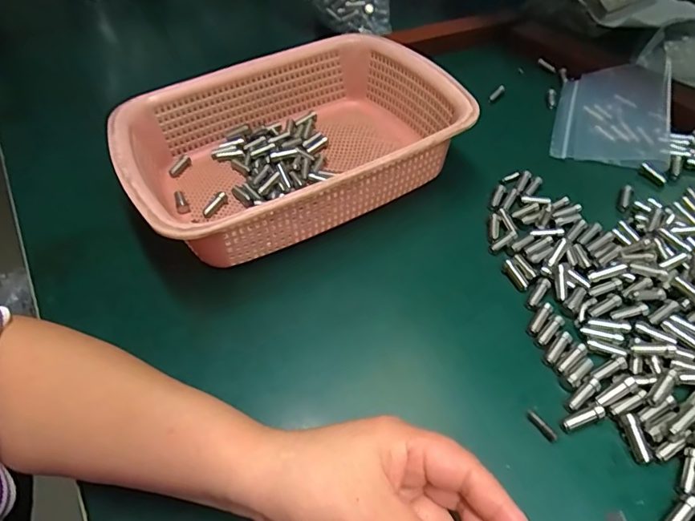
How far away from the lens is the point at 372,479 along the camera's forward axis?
0.697 ft

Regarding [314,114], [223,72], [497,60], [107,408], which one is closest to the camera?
[107,408]

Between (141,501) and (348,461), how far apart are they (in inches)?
5.53

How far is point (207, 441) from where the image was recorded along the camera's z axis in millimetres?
233

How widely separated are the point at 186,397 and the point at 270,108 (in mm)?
355

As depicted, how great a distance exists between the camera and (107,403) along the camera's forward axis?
252 millimetres

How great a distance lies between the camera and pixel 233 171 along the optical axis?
0.483m

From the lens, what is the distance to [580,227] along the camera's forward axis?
402 millimetres

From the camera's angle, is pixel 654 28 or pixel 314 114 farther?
pixel 654 28

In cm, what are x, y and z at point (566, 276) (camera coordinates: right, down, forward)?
(16.8, 1.2, 36.0)

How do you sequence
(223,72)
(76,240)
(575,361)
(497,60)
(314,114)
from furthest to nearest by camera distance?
(497,60), (314,114), (223,72), (76,240), (575,361)

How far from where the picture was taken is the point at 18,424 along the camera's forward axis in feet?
0.819

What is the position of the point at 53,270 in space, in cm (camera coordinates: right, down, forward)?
(-25.1, 0.9, 40.2)

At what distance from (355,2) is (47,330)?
55.2 cm

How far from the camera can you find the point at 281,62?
49.3 centimetres

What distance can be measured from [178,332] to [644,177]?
1.448ft

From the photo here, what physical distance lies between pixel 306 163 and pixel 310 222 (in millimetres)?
115

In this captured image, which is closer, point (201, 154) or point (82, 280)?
point (82, 280)

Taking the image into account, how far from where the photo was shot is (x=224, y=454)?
226 millimetres

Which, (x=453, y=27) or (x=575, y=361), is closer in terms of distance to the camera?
(x=575, y=361)

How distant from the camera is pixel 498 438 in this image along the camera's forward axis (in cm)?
29.1

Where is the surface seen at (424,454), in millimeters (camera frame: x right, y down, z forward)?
(37, 93, 226)

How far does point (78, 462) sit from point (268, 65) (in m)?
0.394
